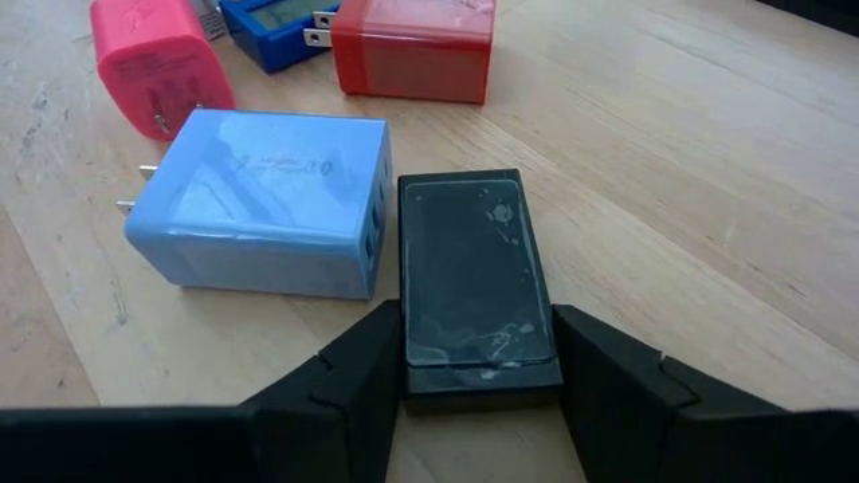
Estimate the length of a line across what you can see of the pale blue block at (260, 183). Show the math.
Physical size ≈ 4.3 cm
Opposite edges: (252, 290), (266, 113)
Apparent size = √((266 - 252)² + (290 - 113)²) = 178 px
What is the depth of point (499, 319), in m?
0.091
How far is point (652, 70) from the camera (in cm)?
16.0
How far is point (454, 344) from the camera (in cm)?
8.8
